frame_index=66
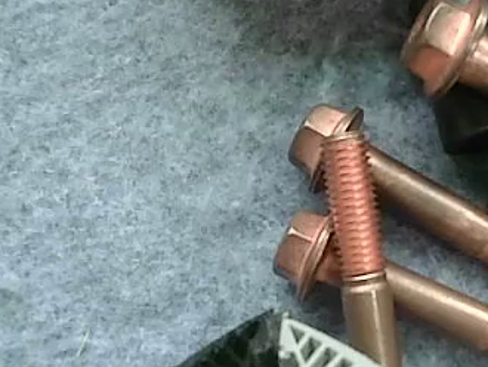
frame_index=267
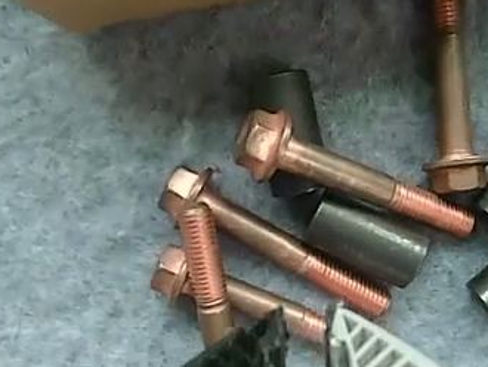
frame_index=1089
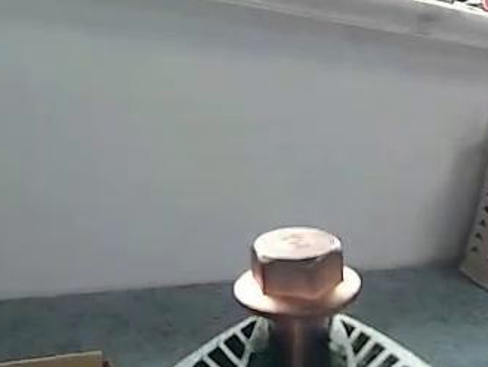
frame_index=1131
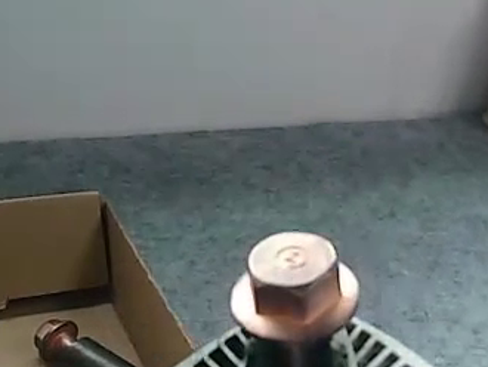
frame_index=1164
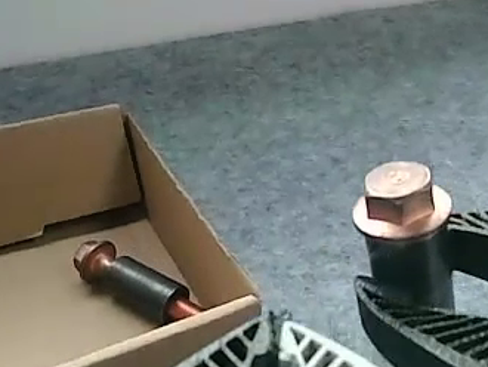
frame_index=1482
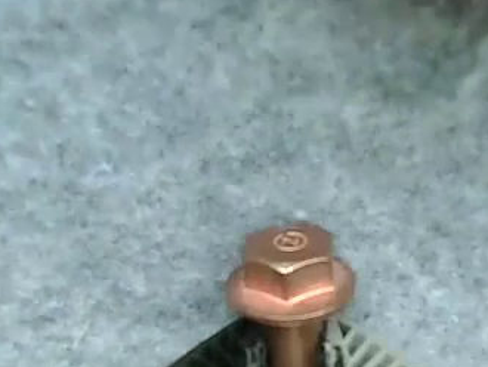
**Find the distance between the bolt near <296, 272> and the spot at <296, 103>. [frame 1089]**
roughly 45.8 centimeters

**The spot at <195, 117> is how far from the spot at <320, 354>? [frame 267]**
It's about 8.2 centimeters.

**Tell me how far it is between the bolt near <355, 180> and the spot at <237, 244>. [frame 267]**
About 4.4 centimeters.

